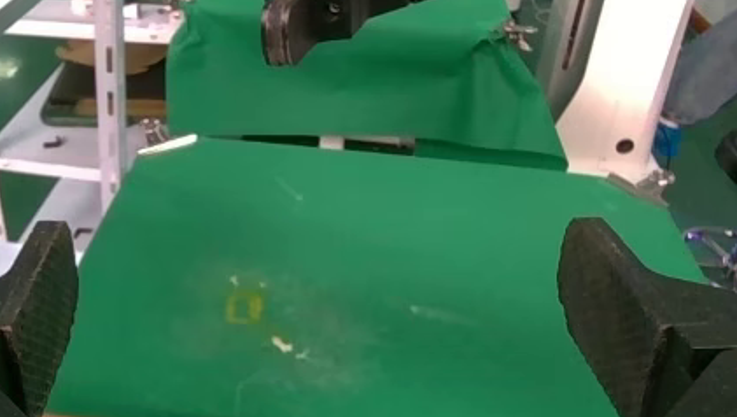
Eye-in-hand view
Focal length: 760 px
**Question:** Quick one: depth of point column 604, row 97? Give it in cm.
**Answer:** 209.3 centimeters, roughly.

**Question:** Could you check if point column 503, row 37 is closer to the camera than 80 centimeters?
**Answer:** no

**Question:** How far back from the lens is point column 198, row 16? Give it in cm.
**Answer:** Point column 198, row 16 sits about 132.2 centimeters away.

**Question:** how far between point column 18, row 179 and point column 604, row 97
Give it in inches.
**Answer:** Just about 65.8 inches.

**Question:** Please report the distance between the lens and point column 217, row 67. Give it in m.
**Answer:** Roughly 1.370 meters.

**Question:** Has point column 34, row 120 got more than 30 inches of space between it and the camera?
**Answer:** yes

